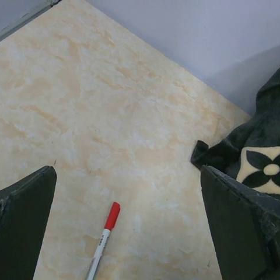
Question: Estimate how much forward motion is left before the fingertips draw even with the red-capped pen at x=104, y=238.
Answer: 0.040 m

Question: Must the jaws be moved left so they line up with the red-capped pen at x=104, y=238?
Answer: Yes

